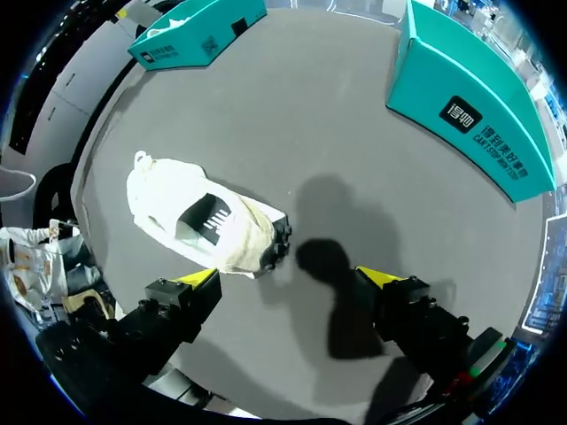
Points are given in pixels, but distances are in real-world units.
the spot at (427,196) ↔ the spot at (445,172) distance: 59 millimetres
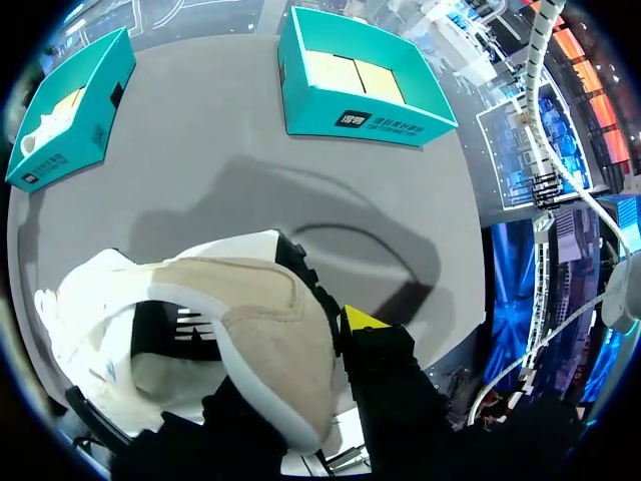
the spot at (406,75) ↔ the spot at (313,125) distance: 389 millimetres
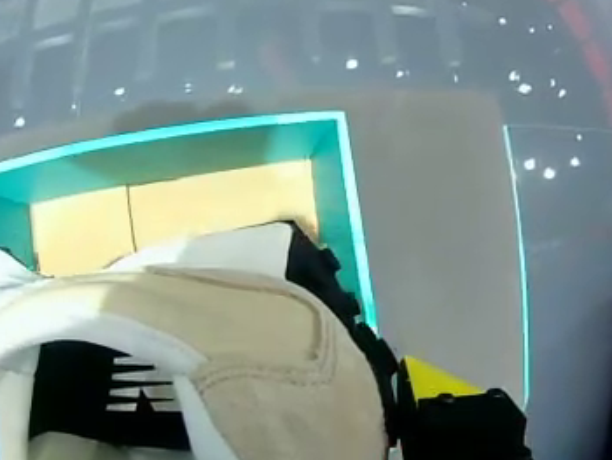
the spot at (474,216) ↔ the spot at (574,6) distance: 548 millimetres
